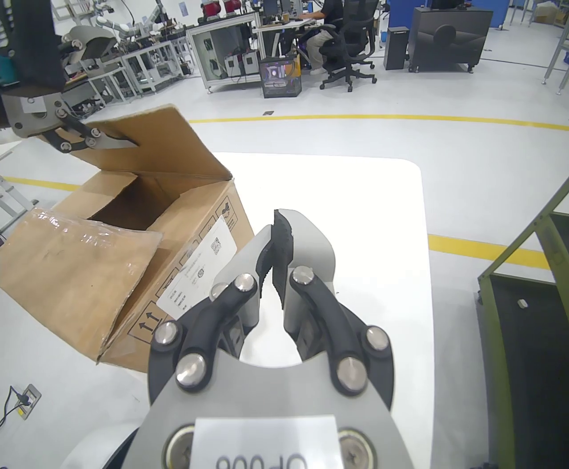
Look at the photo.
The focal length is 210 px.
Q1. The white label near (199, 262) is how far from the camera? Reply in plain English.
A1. 25.9cm.

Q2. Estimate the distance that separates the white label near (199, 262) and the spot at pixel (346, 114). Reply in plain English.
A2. Straight line: 224.9cm.

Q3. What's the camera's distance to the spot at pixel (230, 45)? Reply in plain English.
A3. About 294.3cm from the camera.

